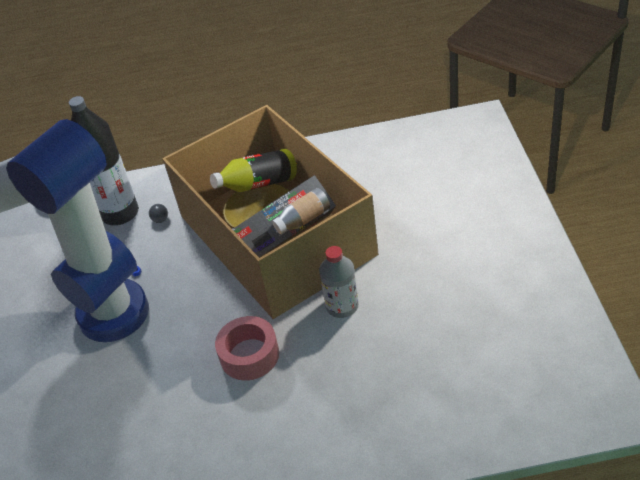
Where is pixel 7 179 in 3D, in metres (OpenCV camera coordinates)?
(-0.529, -0.102, 1.501)

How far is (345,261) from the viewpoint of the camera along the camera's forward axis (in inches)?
64.49

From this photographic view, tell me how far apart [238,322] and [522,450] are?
563 millimetres

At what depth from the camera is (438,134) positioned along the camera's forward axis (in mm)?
2050

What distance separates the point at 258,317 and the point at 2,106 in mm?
2437

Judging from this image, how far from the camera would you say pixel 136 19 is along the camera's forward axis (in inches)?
158.53

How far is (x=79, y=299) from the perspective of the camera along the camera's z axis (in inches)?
65.51

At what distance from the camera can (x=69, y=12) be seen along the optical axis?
13.585 feet

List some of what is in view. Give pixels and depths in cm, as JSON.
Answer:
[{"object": "bottle", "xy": [114, 177], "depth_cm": 188.0}]

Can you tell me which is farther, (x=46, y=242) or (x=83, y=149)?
(x=46, y=242)

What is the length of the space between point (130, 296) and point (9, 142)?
1.992 metres

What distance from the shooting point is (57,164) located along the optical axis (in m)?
1.421

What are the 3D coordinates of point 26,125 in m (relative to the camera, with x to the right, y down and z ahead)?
(-1.179, -0.460, 3.563)

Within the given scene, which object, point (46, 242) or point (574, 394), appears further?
point (46, 242)

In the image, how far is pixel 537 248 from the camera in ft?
5.817

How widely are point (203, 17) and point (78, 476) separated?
2.813 meters

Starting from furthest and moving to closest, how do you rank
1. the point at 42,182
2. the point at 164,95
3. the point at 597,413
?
1. the point at 164,95
2. the point at 597,413
3. the point at 42,182

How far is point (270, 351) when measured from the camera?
161.5cm
